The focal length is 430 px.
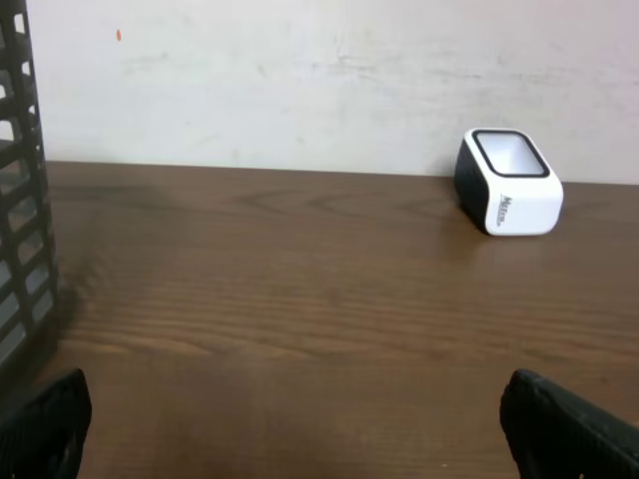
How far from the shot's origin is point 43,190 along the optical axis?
0.821ft

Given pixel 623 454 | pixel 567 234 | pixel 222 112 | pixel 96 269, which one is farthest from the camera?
pixel 222 112

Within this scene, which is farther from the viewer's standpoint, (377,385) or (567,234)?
(567,234)

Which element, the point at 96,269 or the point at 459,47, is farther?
the point at 459,47

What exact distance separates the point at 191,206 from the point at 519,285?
35.9cm

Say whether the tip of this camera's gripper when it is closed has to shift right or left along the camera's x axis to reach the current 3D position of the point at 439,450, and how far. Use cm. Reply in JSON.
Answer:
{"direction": "right", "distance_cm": 8.0}

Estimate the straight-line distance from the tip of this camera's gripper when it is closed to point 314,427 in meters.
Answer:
0.198

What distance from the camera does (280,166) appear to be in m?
0.609

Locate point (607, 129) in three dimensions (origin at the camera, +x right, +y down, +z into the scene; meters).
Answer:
(0.395, -0.151, 0.613)

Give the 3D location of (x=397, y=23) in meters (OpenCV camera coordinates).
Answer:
(0.093, -0.260, 0.523)

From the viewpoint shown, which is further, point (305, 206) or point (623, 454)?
point (305, 206)

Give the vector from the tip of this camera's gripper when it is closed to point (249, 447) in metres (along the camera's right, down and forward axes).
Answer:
(-0.036, 0.092, 0.163)

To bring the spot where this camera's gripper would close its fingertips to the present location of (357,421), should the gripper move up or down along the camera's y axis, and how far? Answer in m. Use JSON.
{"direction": "down", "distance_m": 0.084}

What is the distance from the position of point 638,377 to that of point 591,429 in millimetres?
338

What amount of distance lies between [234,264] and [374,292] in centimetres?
13.4

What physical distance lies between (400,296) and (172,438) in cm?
22.3

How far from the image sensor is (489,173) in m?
0.479

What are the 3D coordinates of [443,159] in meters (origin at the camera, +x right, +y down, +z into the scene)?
(0.174, -0.113, 0.620)

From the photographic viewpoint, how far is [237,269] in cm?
40.7

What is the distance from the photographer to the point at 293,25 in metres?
0.516

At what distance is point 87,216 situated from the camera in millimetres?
464

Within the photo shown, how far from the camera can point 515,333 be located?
1.194 feet

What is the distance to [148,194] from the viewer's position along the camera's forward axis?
0.517 metres

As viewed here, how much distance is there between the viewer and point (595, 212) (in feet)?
1.876

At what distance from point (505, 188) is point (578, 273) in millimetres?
111

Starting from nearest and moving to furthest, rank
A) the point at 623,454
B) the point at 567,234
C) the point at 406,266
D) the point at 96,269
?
the point at 623,454, the point at 96,269, the point at 406,266, the point at 567,234

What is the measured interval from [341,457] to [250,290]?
0.167m
